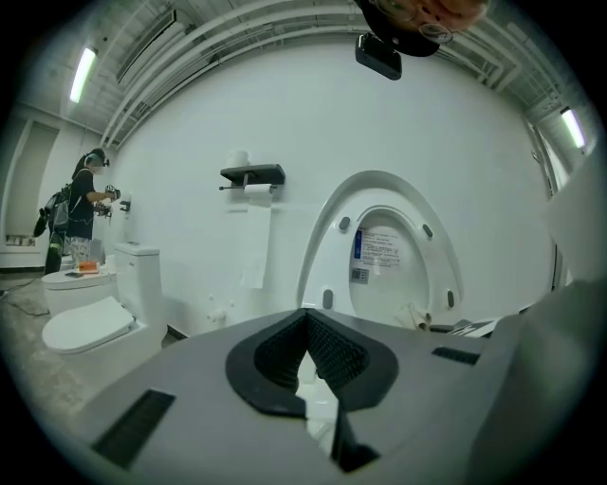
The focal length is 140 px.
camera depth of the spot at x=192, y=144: 71.9 centimetres
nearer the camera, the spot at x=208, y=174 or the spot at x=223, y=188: the spot at x=223, y=188
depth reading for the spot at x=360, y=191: 40.2 centimetres
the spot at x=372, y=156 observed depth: 52.2 centimetres
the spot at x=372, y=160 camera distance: 52.2 centimetres
